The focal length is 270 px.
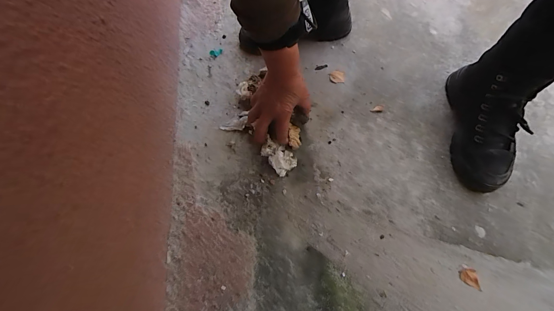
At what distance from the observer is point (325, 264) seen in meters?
0.46

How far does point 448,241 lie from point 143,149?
51.5 centimetres

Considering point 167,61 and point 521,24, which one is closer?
point 521,24

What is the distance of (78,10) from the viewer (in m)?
0.29

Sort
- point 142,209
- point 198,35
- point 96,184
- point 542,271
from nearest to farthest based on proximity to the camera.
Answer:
1. point 96,184
2. point 142,209
3. point 542,271
4. point 198,35

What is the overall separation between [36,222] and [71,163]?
0.200 feet

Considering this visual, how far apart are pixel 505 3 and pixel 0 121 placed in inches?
36.11

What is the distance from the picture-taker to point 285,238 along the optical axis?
47.3cm

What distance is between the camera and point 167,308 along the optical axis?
1.362ft

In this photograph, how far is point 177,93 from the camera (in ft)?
1.80

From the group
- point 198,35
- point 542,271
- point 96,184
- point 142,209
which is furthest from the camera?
point 198,35

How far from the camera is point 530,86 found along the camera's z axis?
0.41 metres

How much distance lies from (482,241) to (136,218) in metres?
0.55

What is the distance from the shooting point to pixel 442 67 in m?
0.59

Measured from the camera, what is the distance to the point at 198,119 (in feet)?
1.79

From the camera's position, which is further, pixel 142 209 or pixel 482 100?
pixel 482 100

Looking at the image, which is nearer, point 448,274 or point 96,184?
point 96,184

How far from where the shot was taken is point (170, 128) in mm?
501

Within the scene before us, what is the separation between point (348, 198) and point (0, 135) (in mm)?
457

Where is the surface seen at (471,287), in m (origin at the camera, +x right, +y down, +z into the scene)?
(0.312, 0.213, 0.435)

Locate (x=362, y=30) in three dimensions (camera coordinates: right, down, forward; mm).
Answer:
(201, -294, 634)

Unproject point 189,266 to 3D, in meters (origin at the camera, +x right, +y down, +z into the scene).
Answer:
(-0.143, 0.181, 0.444)

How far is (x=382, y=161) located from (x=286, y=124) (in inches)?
7.81
